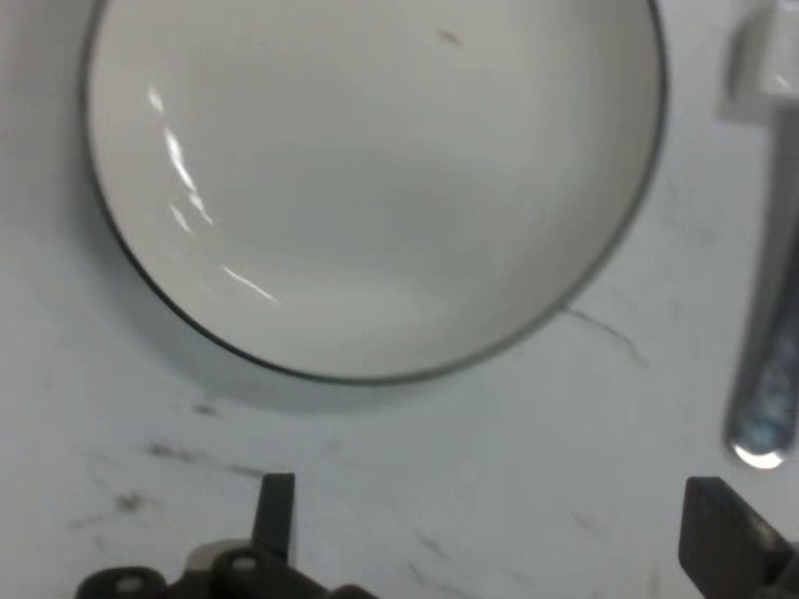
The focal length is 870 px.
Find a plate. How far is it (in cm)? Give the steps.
Position in the image: (368, 174)
Endpoints: (101, 191), (643, 191)
Apparent size = 643 - 101 = 542 px
Actual size: about 16.9 cm
Distance from the camera = focal length * actual size / apparent size = 870 * 16.9 / 542 = 27.1 cm
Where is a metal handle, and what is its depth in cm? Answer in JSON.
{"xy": [772, 359], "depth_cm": 29.1}
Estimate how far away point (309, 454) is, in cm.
30.0
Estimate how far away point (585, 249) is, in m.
0.276
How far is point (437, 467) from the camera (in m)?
0.299
